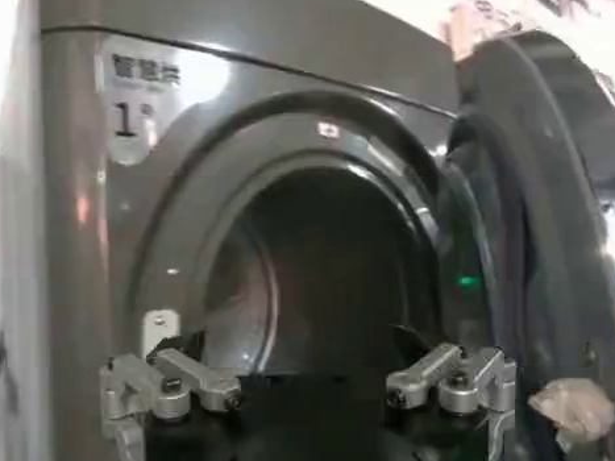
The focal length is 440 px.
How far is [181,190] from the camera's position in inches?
16.34

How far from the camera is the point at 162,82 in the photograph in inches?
16.10

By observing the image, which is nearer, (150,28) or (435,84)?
(150,28)

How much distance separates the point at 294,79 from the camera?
0.511 meters

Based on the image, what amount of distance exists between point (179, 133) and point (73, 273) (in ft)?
0.527

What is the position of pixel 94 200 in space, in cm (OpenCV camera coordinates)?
(-18.3, -2.5, 36.3)

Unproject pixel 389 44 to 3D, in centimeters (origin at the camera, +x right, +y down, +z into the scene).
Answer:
(11.7, -27.0, 64.0)

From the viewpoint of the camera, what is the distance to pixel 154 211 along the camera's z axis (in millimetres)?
394

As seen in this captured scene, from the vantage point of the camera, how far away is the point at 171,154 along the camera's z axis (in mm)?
407

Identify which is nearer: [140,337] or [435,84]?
[140,337]

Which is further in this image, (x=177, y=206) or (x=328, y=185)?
(x=328, y=185)

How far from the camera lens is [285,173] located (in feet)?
1.707

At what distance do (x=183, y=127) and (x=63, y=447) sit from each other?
0.299 meters

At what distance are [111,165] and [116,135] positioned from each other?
28mm

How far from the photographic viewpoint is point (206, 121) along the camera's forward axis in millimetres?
434

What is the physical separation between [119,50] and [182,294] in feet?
0.766

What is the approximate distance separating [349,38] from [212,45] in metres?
0.215

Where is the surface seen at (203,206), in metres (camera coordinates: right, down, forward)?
(-0.106, -0.024, 0.435)

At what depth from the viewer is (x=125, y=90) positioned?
1.269 ft

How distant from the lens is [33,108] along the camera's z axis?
376mm

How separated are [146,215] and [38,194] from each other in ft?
0.308
